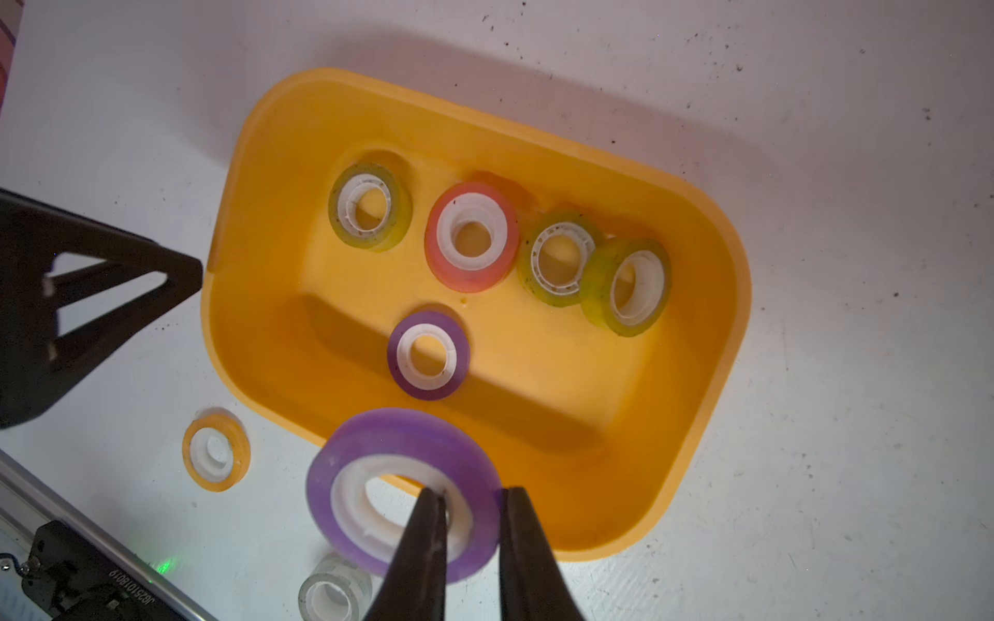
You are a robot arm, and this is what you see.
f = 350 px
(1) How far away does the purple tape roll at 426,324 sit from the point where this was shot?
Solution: Roughly 219 millimeters
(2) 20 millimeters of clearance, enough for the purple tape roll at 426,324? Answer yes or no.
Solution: No
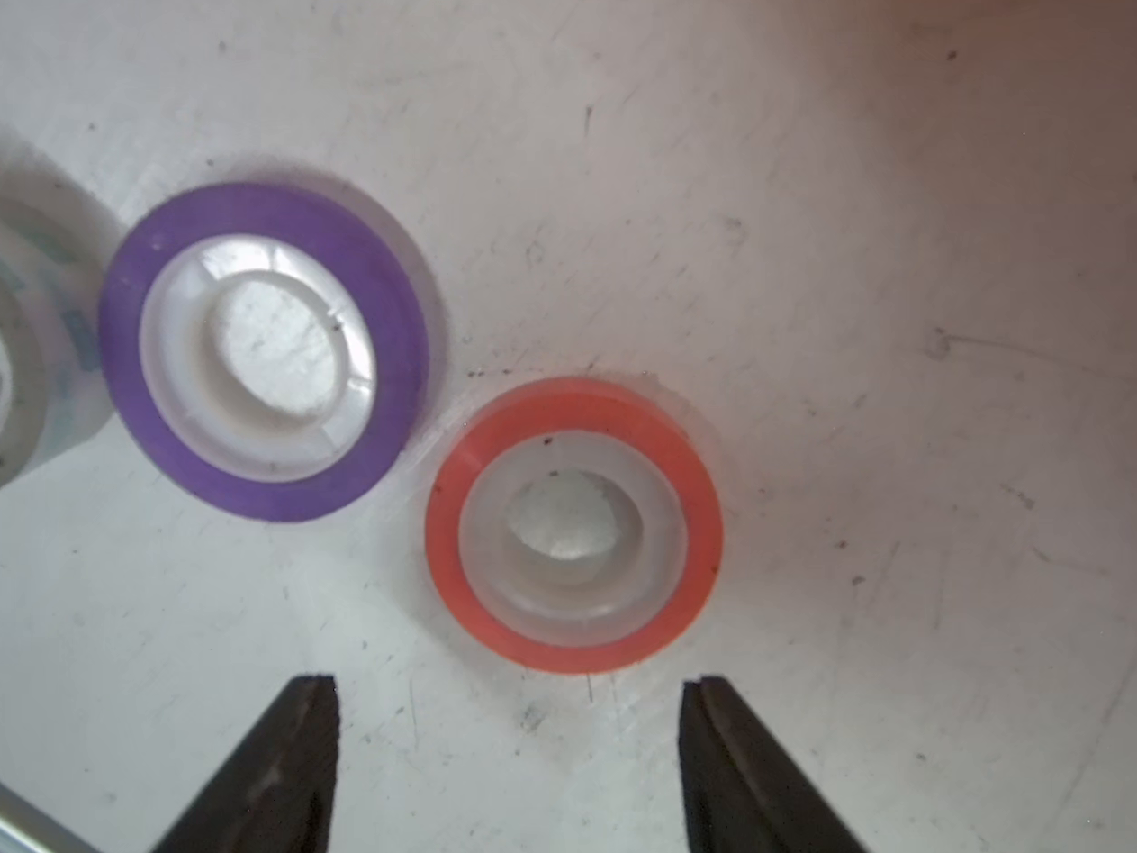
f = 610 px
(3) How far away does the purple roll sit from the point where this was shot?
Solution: Roughly 98 millimeters
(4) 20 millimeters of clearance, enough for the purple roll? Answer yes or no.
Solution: No
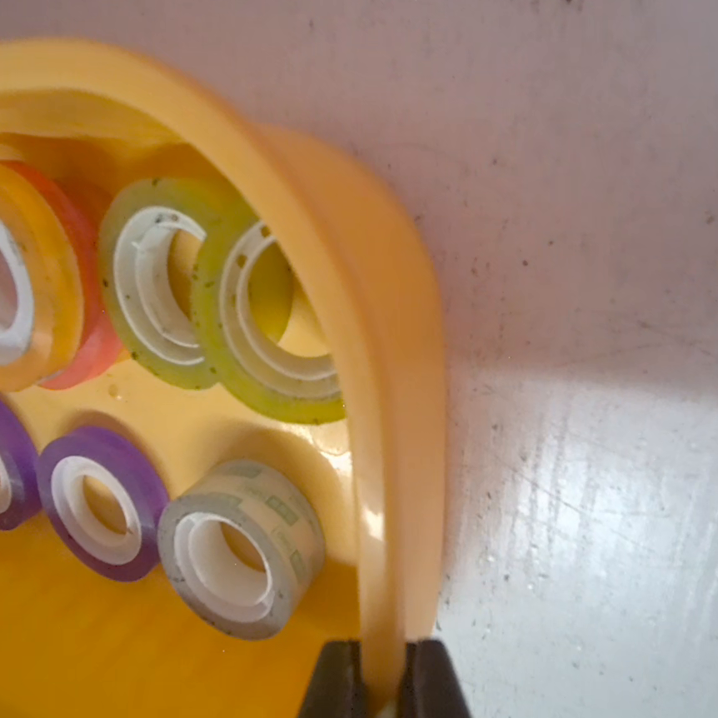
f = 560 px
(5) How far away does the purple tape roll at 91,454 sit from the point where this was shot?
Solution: Roughly 174 millimeters
